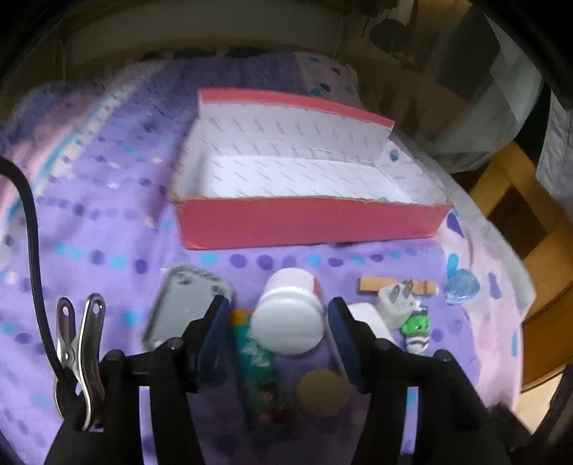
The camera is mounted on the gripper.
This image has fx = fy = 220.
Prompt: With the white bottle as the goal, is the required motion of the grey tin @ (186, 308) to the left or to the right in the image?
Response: right

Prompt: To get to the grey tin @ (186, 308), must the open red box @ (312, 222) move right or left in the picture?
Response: left

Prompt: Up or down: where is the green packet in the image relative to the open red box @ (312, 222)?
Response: down

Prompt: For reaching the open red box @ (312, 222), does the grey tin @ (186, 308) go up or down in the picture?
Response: up

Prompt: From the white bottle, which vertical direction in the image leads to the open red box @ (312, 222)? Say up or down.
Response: up

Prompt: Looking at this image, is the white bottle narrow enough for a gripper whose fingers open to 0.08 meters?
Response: yes

